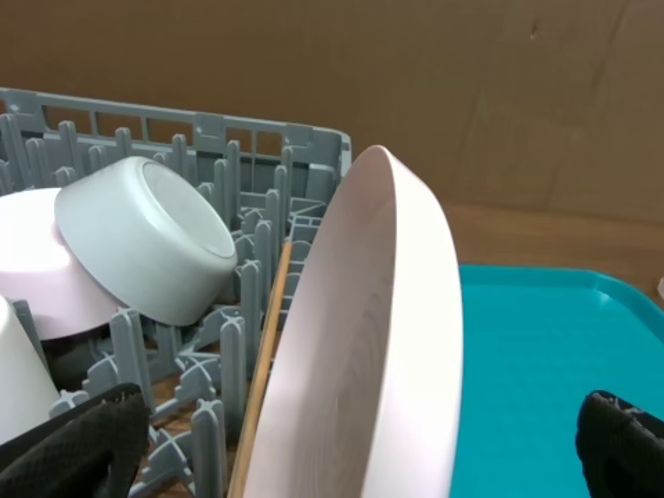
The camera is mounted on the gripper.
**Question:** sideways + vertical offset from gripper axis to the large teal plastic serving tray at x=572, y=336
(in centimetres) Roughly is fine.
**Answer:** Right by 18 cm, down by 17 cm.

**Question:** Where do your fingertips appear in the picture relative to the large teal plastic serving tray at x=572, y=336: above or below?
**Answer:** Below.

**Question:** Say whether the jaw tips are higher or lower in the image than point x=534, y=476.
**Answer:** Higher.

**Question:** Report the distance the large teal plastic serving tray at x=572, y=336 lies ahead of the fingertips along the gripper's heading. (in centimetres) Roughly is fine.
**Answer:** 25 cm.

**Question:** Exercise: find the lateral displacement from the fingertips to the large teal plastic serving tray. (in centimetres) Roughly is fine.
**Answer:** Right by 18 cm.

